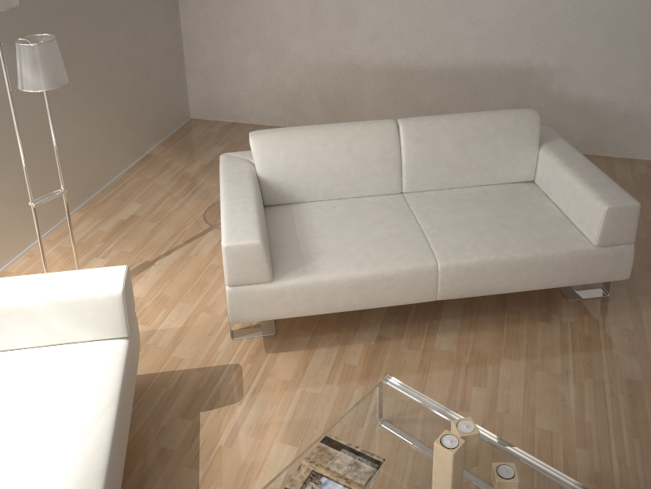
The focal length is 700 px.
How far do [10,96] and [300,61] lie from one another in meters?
2.55

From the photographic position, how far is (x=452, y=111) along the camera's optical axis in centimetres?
486

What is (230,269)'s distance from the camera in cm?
286

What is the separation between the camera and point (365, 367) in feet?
10.0

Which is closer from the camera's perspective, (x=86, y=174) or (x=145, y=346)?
(x=145, y=346)

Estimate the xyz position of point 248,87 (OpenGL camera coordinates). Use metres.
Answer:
(-0.58, 1.18, -5.21)

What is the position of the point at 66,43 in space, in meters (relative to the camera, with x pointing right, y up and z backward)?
(-1.48, 1.13, -3.87)

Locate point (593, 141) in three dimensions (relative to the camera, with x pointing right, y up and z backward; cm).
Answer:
(180, 69, -469)

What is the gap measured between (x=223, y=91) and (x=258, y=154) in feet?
7.05

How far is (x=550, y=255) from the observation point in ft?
10.1

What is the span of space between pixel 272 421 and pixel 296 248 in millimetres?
705

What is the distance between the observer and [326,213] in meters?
3.34

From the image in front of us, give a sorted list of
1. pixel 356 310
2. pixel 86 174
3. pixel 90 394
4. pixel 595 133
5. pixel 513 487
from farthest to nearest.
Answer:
pixel 595 133 → pixel 86 174 → pixel 356 310 → pixel 90 394 → pixel 513 487

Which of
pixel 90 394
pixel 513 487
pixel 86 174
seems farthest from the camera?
pixel 86 174

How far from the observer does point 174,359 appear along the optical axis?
3.13 meters

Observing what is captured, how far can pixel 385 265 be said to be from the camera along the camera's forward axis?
300 cm

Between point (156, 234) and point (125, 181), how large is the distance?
761 mm

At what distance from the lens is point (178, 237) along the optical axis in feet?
13.0

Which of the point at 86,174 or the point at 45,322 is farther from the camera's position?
the point at 86,174

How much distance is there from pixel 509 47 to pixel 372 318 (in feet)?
7.36

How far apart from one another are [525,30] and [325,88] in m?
1.46

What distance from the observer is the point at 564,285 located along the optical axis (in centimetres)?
317

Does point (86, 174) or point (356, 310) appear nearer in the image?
point (356, 310)
